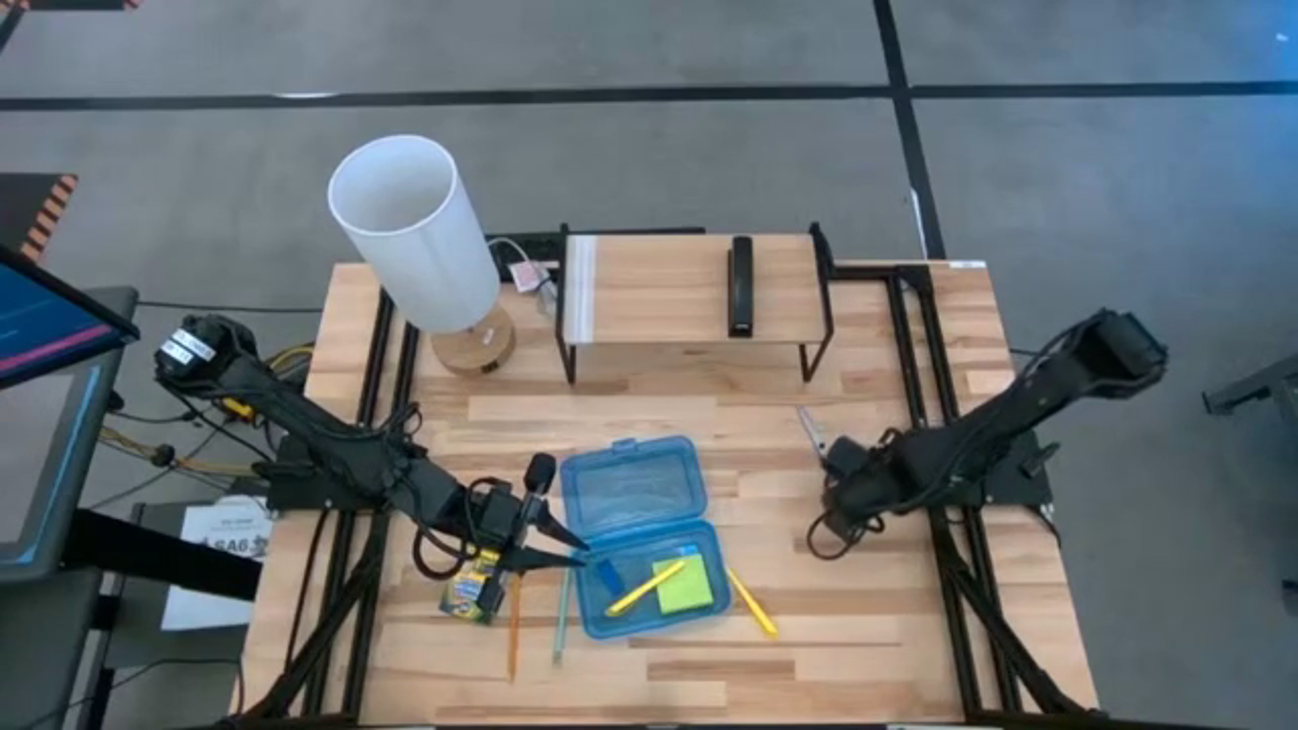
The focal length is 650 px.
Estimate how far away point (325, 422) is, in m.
0.71
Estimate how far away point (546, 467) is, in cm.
75.5
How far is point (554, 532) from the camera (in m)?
0.74
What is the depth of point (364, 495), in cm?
73.1
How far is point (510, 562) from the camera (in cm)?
71.2
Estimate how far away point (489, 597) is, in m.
0.69
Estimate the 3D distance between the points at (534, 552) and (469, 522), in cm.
8.0
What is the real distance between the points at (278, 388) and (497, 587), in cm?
31.9
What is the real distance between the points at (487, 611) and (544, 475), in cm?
15.7
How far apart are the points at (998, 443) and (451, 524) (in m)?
0.70
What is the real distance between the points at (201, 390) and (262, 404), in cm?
6.7
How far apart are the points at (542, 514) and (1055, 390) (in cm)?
57.6
